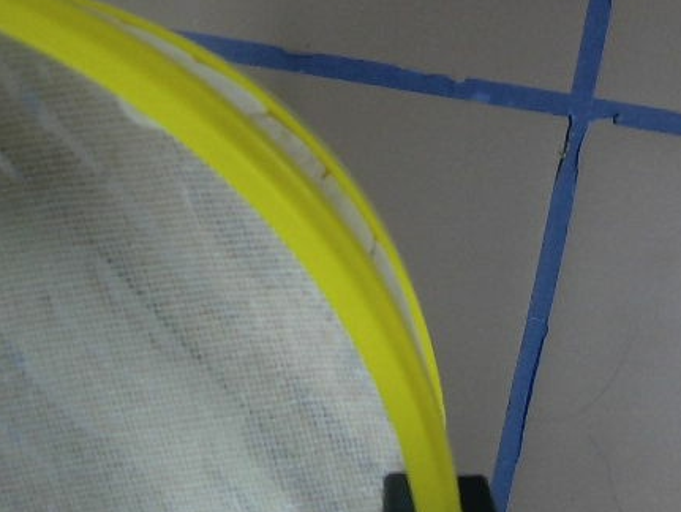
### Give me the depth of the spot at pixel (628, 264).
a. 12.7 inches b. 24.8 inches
a. 12.7 inches

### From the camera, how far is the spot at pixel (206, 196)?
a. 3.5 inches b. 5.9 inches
b. 5.9 inches

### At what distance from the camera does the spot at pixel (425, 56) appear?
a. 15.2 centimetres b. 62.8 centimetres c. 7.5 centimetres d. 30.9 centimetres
d. 30.9 centimetres

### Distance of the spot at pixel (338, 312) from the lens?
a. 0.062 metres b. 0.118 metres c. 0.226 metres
b. 0.118 metres

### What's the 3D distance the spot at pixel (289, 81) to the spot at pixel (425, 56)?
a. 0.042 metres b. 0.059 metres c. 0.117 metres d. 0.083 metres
b. 0.059 metres

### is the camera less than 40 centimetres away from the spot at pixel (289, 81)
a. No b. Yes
b. Yes

